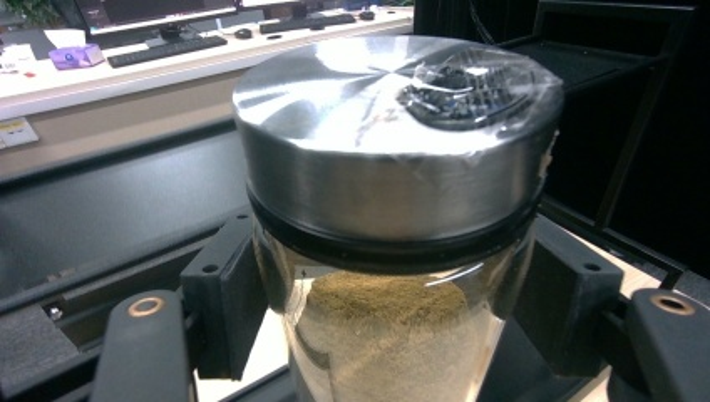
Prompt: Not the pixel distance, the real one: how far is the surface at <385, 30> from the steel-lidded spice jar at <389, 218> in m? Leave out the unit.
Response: 1.767

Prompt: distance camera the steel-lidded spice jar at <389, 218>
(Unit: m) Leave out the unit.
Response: 0.055

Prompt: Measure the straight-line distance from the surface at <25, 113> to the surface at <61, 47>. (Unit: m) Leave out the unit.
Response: 0.357

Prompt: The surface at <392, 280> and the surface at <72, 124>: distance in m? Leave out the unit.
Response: 1.533

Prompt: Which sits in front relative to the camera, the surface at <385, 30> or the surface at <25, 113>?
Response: surface at <25, 113>

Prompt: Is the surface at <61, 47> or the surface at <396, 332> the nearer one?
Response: surface at <396, 332>

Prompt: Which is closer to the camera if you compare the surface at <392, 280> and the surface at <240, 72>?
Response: surface at <392, 280>

